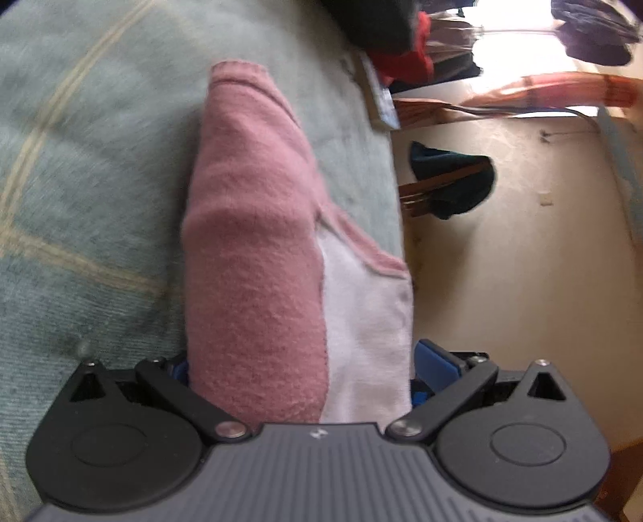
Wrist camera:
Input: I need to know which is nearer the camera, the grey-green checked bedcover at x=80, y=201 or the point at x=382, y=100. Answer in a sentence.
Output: Out of the grey-green checked bedcover at x=80, y=201 and the point at x=382, y=100, closest to the camera is the grey-green checked bedcover.
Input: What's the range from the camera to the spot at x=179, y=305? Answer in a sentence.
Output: Measured from the camera, the spot at x=179, y=305 is 119 mm away.
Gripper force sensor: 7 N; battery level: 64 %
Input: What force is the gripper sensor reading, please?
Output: 7 N
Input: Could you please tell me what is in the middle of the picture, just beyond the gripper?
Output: A folded pink and white cloth item
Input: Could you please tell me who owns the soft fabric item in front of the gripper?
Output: Sorry, I can't tell its owner.
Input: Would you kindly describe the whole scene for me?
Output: A gripper with black and grey parts is facing a soft pink and white fabric item lying on a grey-green cover with pale lines. The view appears to be turned on its side, with a beige area of the room on the right. Some dark and red items can be seen near the top right.
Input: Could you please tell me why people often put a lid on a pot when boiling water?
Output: A lid keeps the heat in, so the water boils faster.
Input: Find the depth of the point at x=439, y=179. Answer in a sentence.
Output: The estimated depth of the point at x=439, y=179 from the camera is 1217 mm.
